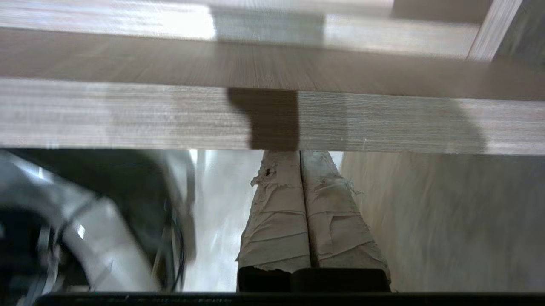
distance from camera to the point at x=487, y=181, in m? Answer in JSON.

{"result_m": 0.297}

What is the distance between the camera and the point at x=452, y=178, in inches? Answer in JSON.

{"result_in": 13.7}

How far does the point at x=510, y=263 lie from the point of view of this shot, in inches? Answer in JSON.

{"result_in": 10.5}

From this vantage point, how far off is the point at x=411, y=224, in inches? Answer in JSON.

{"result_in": 16.7}

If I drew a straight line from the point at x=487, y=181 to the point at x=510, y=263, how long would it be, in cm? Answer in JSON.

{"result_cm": 8.4}

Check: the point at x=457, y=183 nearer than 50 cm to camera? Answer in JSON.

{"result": true}

